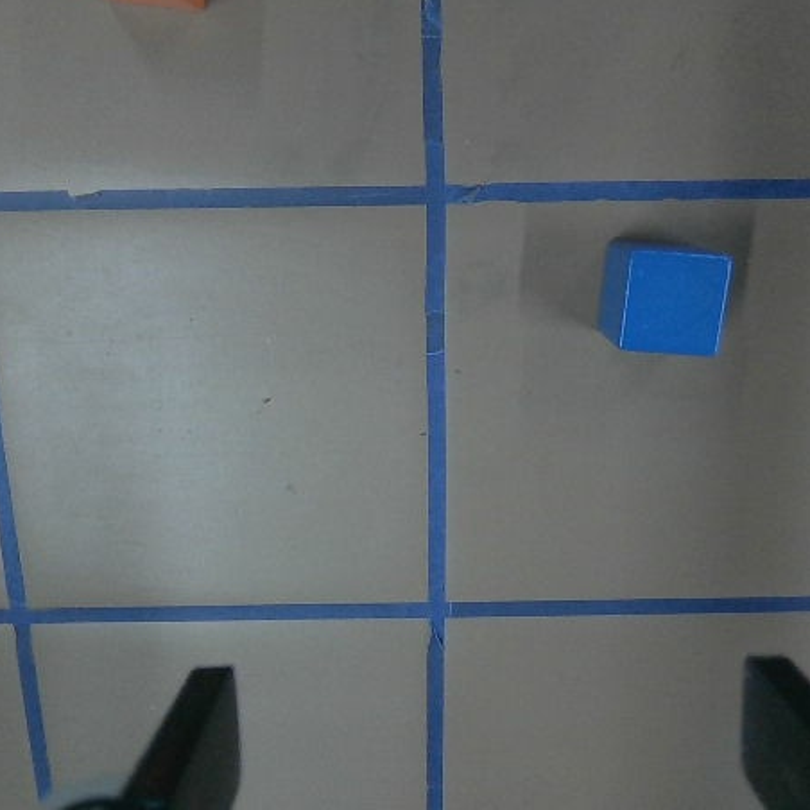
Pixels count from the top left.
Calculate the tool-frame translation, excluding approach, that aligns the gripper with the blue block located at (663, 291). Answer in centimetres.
10.2 cm to the right / 7.3 cm up.
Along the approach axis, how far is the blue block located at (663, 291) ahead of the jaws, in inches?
9.8 in.
